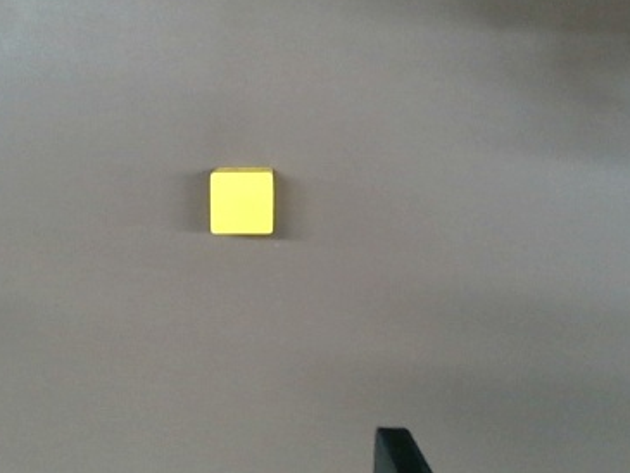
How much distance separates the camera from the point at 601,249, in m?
0.606 metres.
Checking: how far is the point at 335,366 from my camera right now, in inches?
24.1 inches.
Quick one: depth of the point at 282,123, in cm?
56.9 centimetres.
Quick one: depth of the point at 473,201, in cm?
59.1 centimetres.
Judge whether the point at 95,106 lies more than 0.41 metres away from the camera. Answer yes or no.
Yes.
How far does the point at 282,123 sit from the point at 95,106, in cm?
16.2 centimetres.
